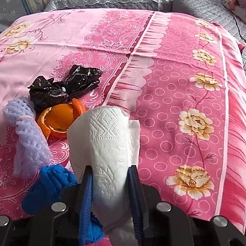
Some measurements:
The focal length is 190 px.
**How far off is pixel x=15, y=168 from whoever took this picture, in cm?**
around 19.4 centimetres

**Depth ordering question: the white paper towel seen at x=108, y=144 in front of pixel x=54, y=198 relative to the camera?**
yes

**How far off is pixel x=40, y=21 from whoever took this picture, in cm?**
around 51.1 centimetres

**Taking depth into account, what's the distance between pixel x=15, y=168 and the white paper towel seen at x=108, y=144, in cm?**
around 14.7 centimetres

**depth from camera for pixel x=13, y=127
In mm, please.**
around 256 millimetres

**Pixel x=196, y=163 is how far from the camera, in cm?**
around 20.5 centimetres

